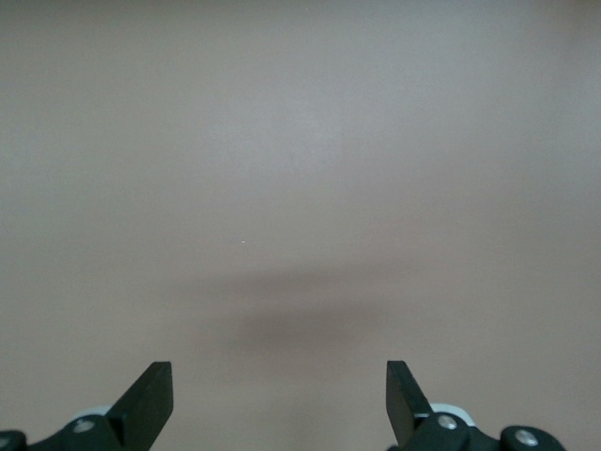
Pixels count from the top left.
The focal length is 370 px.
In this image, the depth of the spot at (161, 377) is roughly 5.5in.
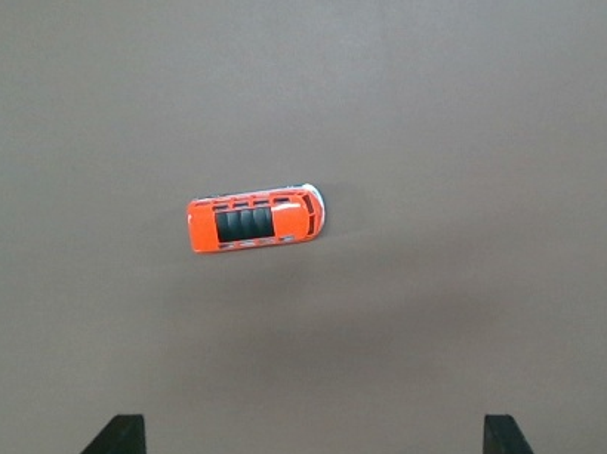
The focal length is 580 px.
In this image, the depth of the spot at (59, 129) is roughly 22.3in.
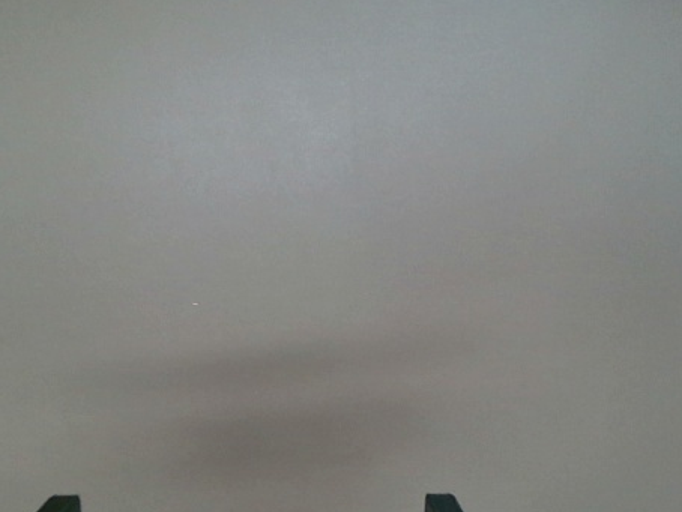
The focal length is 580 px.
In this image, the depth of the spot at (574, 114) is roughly 23.8in.
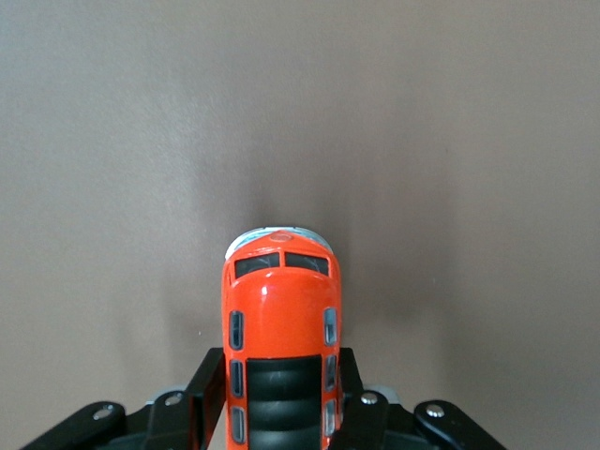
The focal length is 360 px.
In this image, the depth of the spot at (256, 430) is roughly 5.1in.
